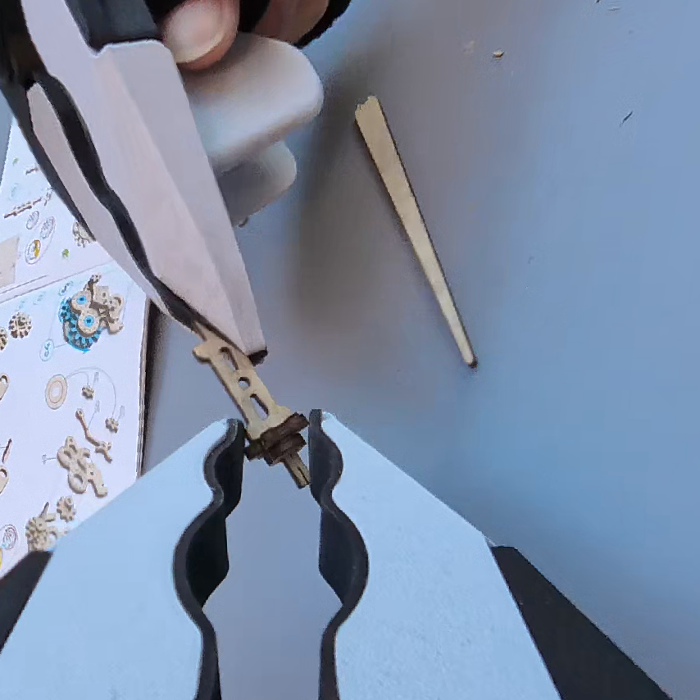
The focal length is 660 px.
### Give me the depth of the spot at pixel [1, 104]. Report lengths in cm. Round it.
approximately 40 cm

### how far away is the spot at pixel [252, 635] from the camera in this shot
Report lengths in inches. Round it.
approximately 7 in

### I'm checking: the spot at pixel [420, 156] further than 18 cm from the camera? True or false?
true

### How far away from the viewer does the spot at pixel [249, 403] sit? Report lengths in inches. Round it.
approximately 6 in

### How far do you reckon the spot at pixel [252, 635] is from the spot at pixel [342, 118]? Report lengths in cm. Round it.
approximately 18 cm

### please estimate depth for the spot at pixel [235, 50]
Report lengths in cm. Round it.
approximately 17 cm

